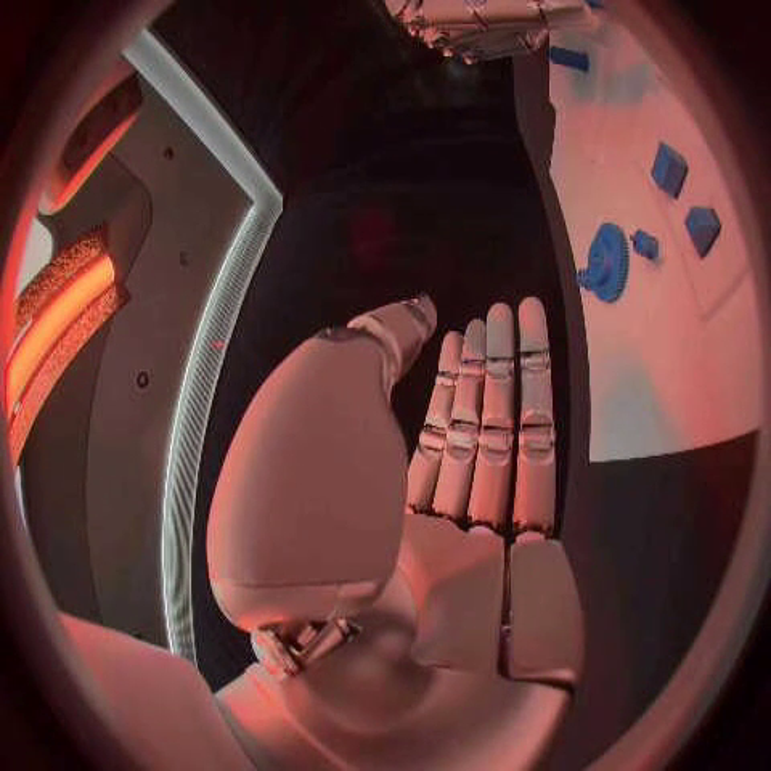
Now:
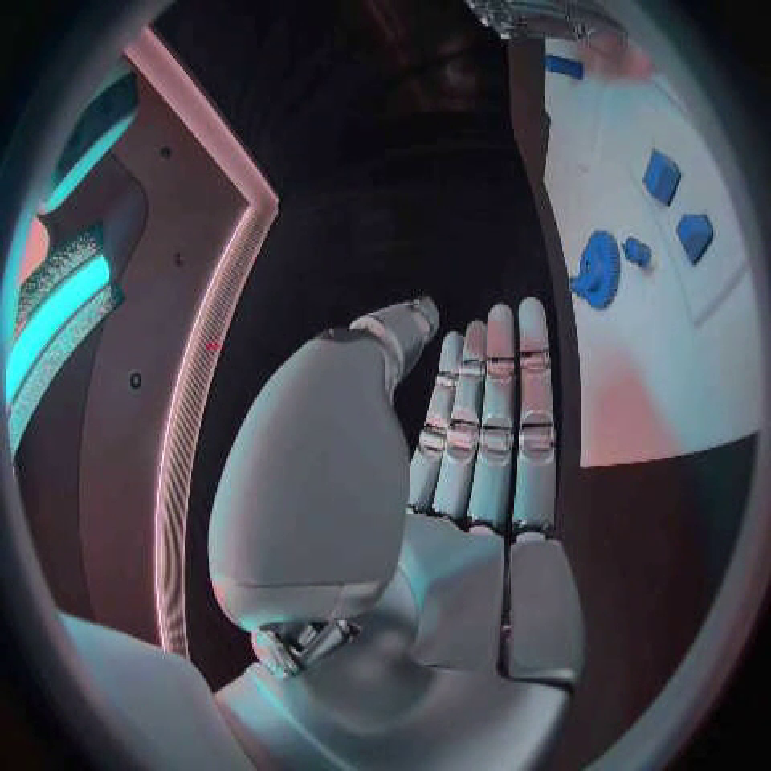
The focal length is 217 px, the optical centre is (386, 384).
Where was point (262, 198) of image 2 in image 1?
[266, 196]
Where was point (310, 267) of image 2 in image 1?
[315, 265]
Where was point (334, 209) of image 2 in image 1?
[338, 207]
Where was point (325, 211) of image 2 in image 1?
[328, 208]
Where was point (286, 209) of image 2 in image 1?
[290, 207]
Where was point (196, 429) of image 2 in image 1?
[203, 430]
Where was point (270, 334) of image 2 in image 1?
[275, 333]
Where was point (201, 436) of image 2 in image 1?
[207, 436]
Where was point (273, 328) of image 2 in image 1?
[278, 326]
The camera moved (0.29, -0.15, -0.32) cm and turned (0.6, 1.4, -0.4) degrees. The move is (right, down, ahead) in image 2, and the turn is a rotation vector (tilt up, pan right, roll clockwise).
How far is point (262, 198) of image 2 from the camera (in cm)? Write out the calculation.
Same point in image 1: (266, 196)
Lens distortion: too large to triangulate
Depth ≈ 125.3 cm
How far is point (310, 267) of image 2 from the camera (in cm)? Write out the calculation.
Same point in image 1: (315, 265)
Lens distortion: too large to triangulate
Depth ≈ 101.5 cm
